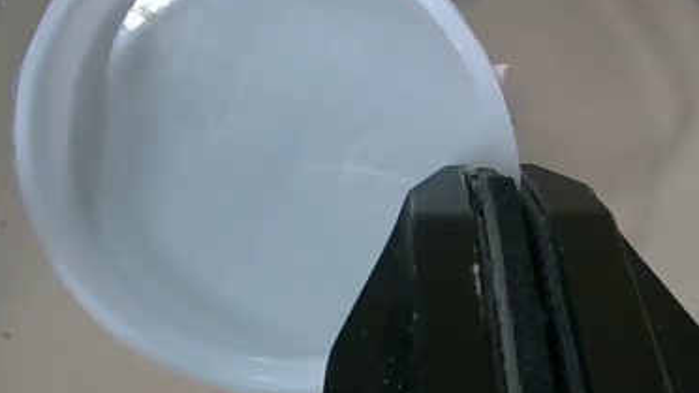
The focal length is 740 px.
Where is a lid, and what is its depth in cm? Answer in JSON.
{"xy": [260, 170], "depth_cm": 11.8}
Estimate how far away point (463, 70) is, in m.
0.105
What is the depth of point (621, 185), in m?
0.261
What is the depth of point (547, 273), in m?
0.067
